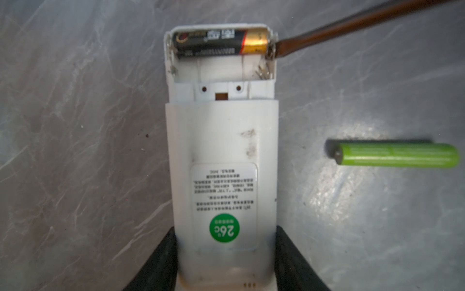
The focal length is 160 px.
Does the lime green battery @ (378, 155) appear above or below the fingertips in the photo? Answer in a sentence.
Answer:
The lime green battery @ (378, 155) appears above the fingertips in the photo.
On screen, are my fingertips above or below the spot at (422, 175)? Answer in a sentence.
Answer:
In the image, the fingertips are below the spot at (422, 175).
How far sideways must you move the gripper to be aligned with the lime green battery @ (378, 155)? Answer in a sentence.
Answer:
To line the gripper up with the lime green battery @ (378, 155), it needs to move 7.0 cm right.
